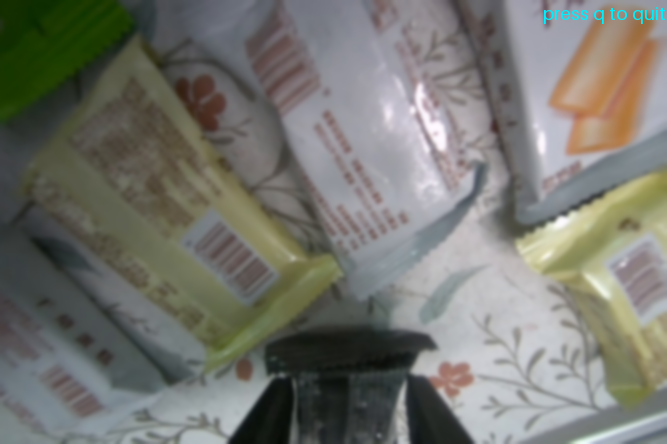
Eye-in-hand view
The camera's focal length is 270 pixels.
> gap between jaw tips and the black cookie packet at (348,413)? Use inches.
0.3in.
